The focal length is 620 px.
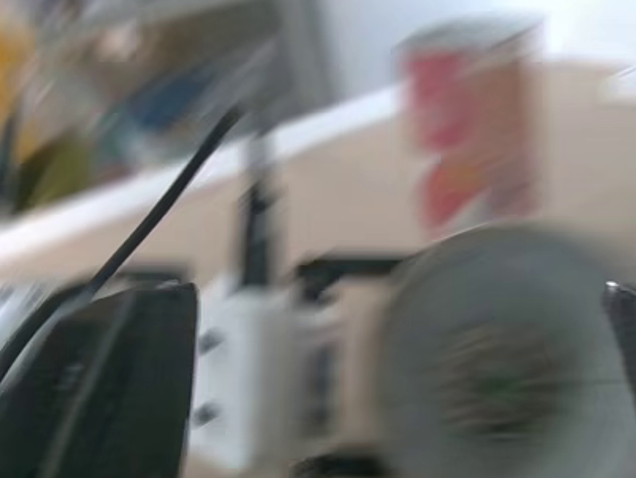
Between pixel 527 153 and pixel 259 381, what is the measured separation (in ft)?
0.70

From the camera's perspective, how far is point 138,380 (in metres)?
0.07

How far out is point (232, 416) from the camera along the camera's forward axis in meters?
0.17

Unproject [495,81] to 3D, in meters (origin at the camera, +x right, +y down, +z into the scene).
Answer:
(0.087, -0.076, 0.300)

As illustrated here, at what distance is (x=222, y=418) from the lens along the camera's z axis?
0.575 feet

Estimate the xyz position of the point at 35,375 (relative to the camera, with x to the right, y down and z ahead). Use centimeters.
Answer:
(-3.0, 1.4, 6.7)

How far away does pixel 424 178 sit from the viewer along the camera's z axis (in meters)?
0.34

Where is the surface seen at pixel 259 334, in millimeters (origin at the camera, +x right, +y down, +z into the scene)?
(-16, 26, 173)

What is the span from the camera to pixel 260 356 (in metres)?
0.17

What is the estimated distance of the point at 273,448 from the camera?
172 mm

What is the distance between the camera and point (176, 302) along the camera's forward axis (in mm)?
90

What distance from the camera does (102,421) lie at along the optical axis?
2.51 inches

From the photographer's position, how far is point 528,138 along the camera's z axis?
12.71 inches
